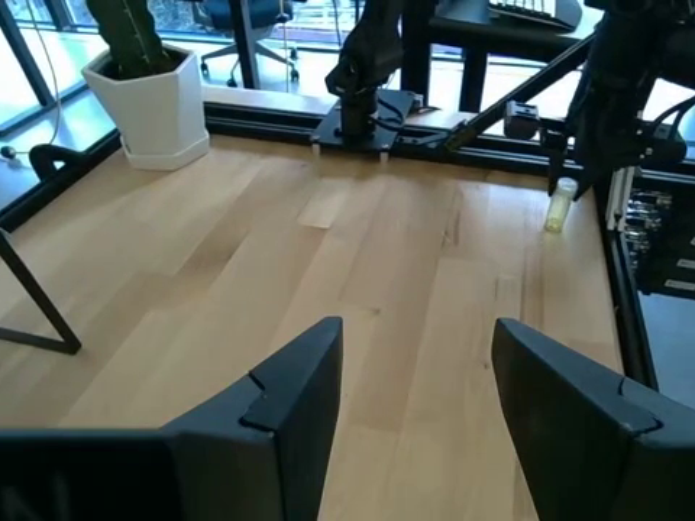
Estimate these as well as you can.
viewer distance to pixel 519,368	0.088 m
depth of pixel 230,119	0.805 m
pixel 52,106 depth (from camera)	2.828 m
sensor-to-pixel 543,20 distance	1.049 m
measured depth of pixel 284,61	2.899 m
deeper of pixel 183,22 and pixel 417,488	Pixel 183,22
